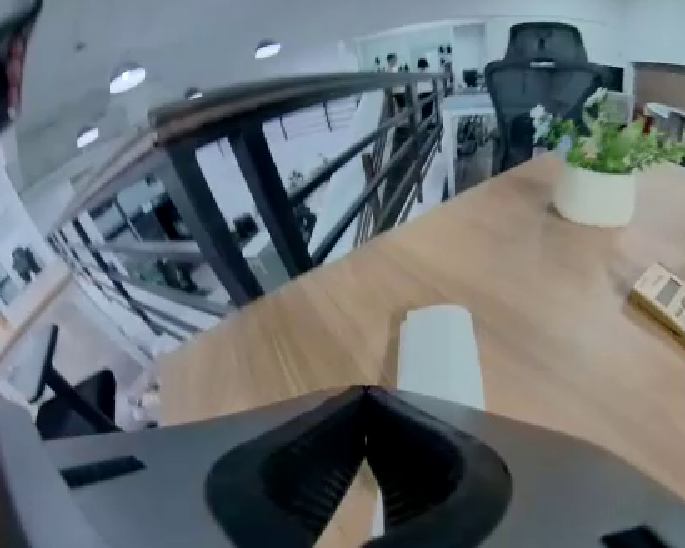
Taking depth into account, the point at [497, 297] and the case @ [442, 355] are 104 millimeters apart.
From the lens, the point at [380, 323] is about 244 millimeters away.
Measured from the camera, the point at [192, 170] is 325 millimeters away.
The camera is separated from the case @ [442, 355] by 172 millimeters.
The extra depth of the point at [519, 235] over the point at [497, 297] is 59 millimeters.
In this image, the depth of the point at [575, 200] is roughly 256 millimeters.
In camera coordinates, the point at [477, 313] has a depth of 219 millimeters.
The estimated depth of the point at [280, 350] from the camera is 251 millimeters.
